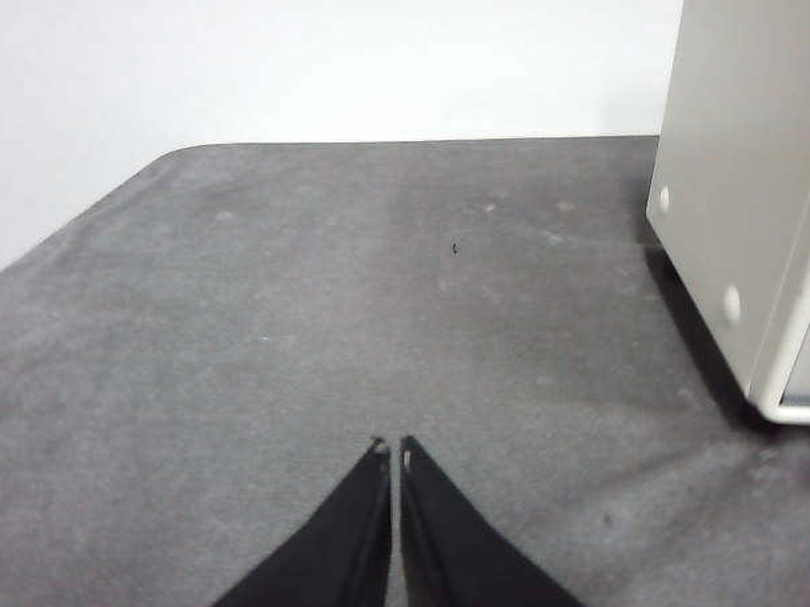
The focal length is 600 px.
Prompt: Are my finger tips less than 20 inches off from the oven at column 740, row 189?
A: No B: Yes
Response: B

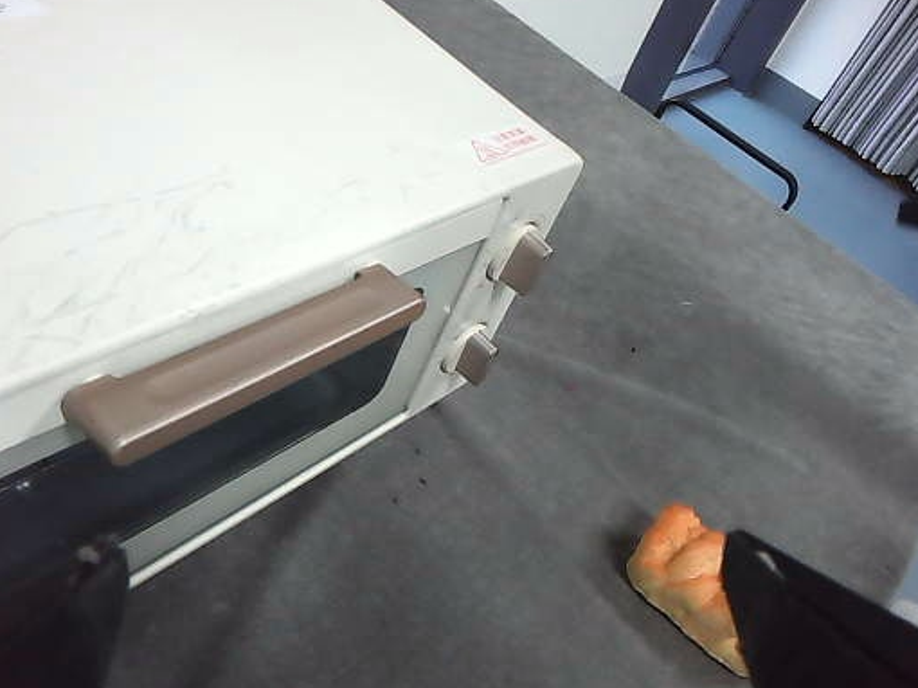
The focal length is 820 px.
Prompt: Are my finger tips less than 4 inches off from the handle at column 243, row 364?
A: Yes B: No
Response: B

